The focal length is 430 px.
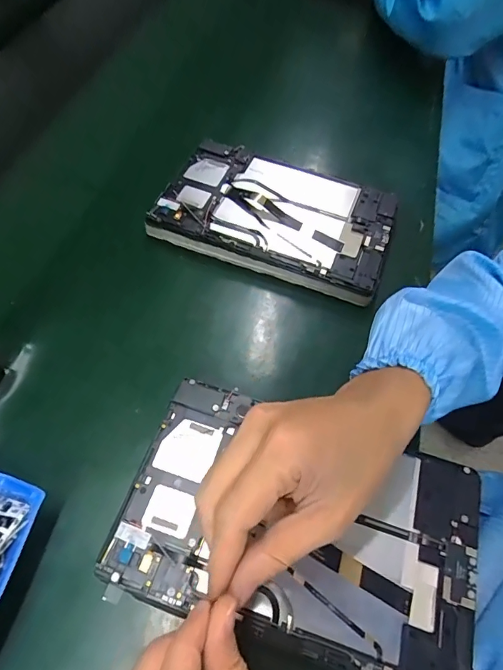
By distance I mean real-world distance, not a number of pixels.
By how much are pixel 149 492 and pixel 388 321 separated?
21.0cm

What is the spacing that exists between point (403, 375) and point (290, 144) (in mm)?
910

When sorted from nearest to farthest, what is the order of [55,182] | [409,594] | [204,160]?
[409,594] → [204,160] → [55,182]

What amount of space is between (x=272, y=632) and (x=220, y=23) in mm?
1004

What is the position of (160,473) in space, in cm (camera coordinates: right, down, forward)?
(-6.6, 10.1, 31.2)

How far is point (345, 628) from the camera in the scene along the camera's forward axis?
0.271 metres

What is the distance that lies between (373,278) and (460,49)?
0.387 m

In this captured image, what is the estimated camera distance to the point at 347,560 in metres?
0.291

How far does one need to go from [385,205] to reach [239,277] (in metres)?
0.178

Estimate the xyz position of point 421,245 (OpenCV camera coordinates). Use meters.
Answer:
(0.187, -0.098, 0.473)

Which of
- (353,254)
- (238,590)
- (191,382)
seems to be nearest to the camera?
(238,590)

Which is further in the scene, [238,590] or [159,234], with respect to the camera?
[159,234]

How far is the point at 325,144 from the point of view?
0.977 metres

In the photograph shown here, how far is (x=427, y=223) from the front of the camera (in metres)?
0.486

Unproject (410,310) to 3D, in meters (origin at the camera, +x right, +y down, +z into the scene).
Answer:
(0.112, -0.017, 0.301)

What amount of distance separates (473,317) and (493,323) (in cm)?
1.3

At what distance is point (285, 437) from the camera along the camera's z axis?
0.672 ft

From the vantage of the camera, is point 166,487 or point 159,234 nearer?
point 166,487

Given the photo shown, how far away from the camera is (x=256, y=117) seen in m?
1.007

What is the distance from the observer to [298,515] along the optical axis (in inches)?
8.73

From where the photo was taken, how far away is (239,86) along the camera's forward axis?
97.0 centimetres

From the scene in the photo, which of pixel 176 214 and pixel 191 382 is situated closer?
pixel 191 382

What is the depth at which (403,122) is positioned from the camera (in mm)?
796
